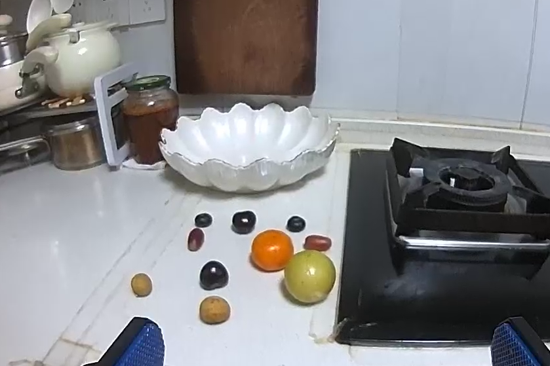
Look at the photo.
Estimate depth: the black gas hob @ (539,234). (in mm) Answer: Around 438 millimetres.
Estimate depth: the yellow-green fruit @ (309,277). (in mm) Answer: Around 356 millimetres.
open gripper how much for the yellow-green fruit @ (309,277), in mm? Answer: It measures about 48 millimetres.
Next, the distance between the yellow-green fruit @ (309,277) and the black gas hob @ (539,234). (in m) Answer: Around 0.284 metres.
